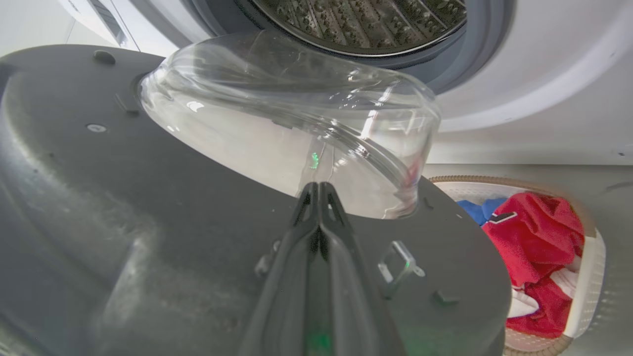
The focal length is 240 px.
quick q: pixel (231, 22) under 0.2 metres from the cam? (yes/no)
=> No
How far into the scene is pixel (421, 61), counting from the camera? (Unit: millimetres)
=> 346 millimetres
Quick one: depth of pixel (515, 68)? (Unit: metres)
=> 0.233 metres
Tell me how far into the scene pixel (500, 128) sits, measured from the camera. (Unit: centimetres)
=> 32.3 centimetres
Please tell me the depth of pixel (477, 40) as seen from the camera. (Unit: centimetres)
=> 21.6 centimetres
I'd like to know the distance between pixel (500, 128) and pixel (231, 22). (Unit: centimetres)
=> 39.2 centimetres
